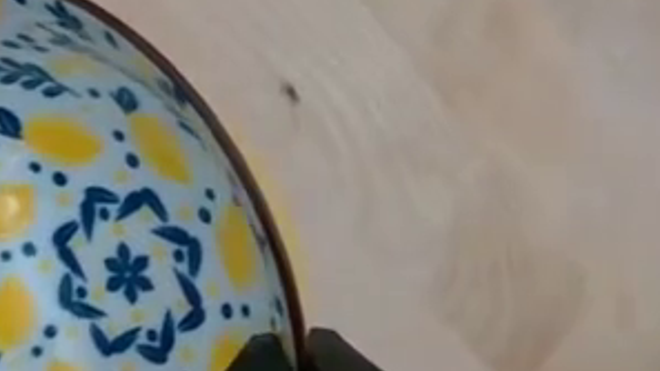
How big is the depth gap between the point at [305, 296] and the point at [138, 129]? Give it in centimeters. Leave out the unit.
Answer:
9.2
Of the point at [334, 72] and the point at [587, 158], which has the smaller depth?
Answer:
point at [334, 72]
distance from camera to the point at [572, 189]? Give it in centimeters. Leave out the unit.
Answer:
28.2
